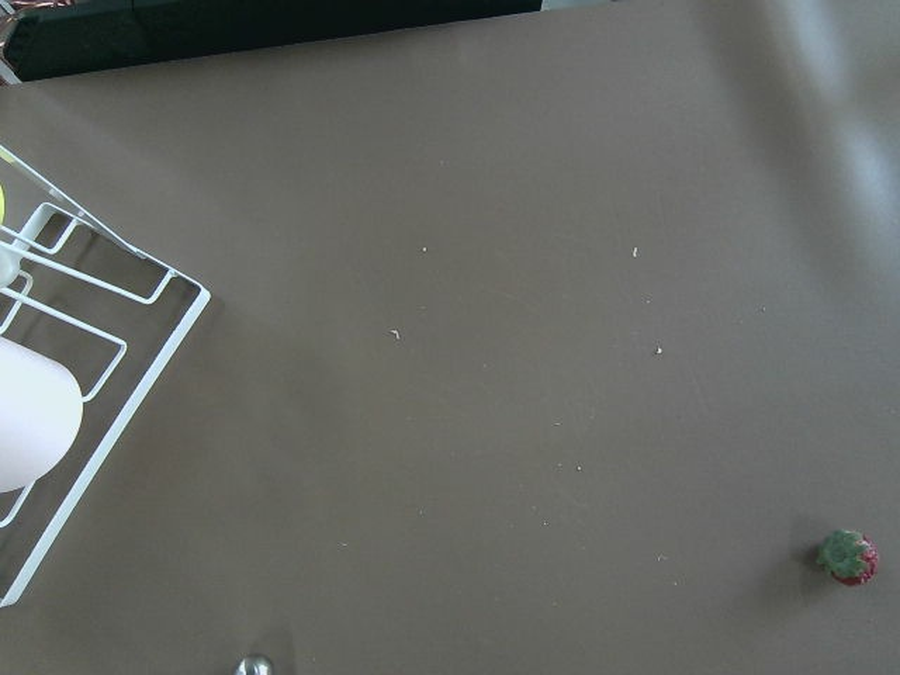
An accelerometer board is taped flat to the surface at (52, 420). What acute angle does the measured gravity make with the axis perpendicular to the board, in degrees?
77 deg.
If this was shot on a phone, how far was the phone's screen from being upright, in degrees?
77 deg.
